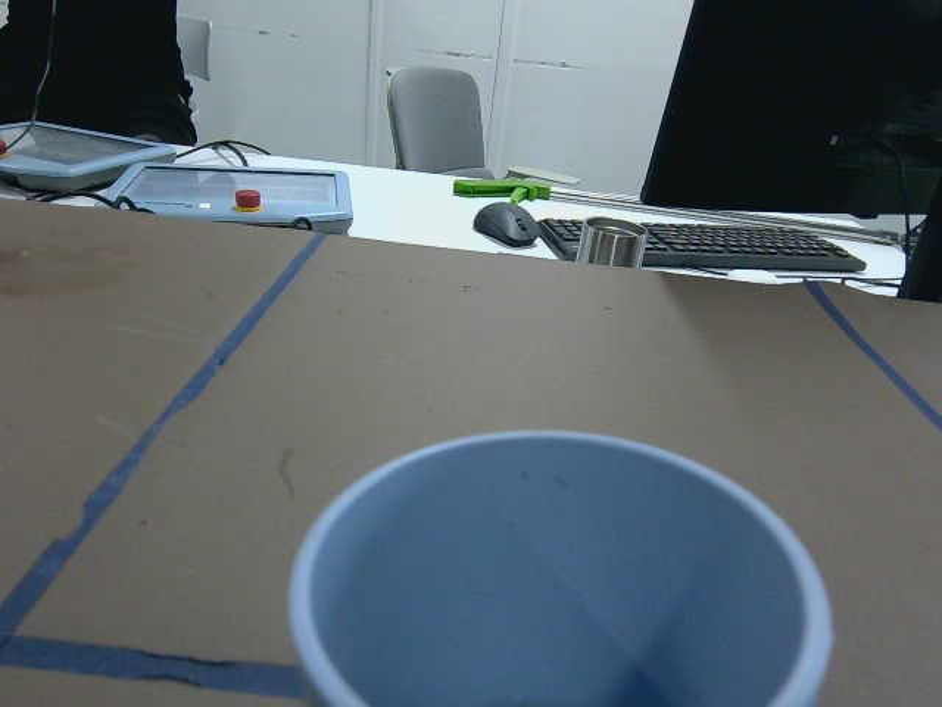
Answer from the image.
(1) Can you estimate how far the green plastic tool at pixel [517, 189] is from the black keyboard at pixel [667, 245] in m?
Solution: approximately 0.301 m
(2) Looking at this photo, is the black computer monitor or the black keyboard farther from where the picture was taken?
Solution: the black keyboard
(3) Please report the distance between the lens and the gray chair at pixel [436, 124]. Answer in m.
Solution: approximately 1.634 m
